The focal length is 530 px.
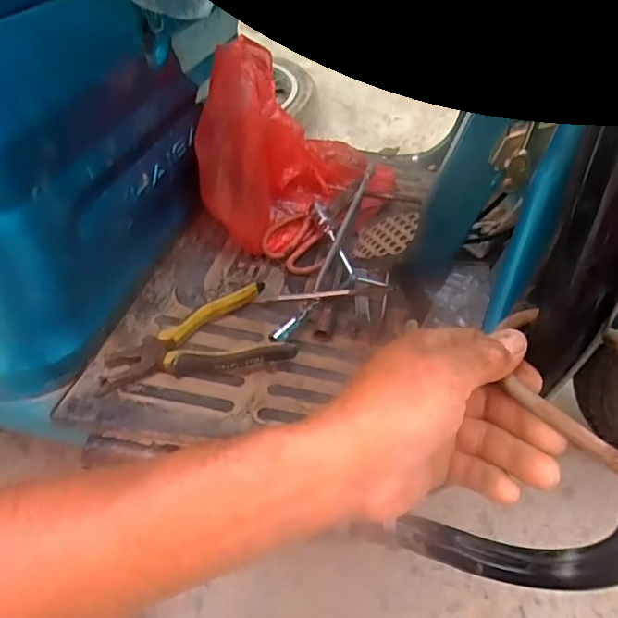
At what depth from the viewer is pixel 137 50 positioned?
0.550 m

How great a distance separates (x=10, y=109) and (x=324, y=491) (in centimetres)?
36.2

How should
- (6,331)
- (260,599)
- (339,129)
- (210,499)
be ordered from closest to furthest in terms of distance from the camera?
1. (210,499)
2. (6,331)
3. (260,599)
4. (339,129)

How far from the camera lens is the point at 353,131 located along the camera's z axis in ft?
4.684

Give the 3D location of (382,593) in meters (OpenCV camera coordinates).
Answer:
(0.091, 0.350, 0.655)

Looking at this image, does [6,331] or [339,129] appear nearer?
[6,331]

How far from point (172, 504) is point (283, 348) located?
30.3 centimetres

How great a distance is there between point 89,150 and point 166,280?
20.2 centimetres

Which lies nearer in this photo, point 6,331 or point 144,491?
point 144,491

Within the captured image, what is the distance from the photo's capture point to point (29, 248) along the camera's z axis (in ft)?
1.497

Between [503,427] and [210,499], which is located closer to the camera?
[210,499]

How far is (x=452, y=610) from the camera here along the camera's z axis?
0.652 metres

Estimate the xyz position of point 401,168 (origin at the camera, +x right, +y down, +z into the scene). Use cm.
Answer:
(15.8, -23.8, 90.2)

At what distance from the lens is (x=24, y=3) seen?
392 mm

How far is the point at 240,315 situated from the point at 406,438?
1.293 feet

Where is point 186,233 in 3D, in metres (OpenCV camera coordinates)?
(-0.170, -0.104, 0.737)

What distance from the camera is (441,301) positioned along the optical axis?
0.592m

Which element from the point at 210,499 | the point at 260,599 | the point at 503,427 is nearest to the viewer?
the point at 210,499

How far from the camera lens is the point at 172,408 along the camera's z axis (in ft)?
1.719

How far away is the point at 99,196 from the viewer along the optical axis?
52.3 centimetres

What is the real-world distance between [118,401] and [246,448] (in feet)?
1.046

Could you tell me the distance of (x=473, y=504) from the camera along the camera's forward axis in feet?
2.507

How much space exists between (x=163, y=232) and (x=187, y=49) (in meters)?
0.236
